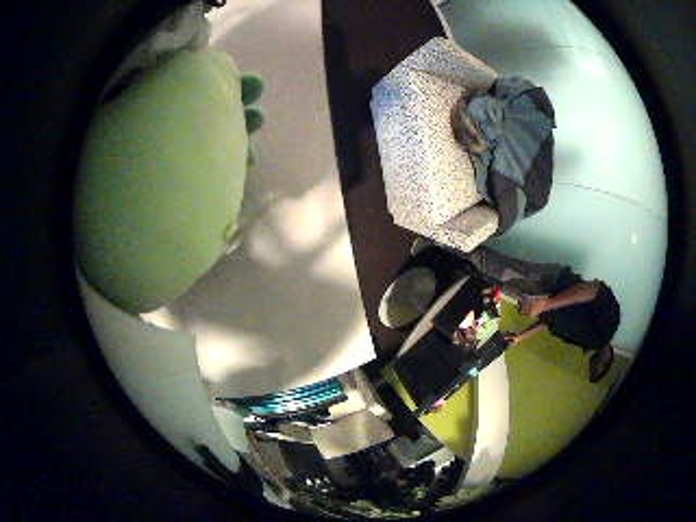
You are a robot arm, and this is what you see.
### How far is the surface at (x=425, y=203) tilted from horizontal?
86 degrees.

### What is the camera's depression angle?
58 degrees.

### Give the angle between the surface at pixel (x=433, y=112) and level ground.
1 degree.

